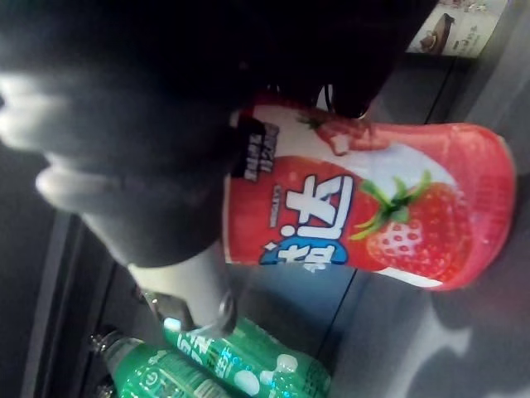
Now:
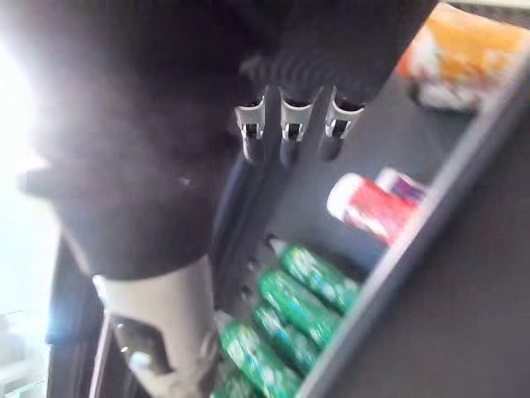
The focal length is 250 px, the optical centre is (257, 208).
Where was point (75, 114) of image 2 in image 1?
moved
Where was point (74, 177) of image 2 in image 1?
moved
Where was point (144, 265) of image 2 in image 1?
on the gripper
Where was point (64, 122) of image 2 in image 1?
moved
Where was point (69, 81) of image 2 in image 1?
moved
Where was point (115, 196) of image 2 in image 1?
moved
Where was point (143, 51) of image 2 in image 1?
on the gripper
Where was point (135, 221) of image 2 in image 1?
moved
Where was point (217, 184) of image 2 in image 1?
on the gripper
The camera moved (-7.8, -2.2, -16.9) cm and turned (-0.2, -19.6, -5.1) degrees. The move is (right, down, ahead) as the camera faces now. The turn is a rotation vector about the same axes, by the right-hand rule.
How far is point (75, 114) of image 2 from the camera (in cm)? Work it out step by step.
In image 1: it moved, so can't triangulate
Estimated depth ≈ 4.8 cm
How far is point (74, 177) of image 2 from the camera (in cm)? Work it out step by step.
In image 1: it moved, so can't triangulate
Estimated depth ≈ 5.5 cm
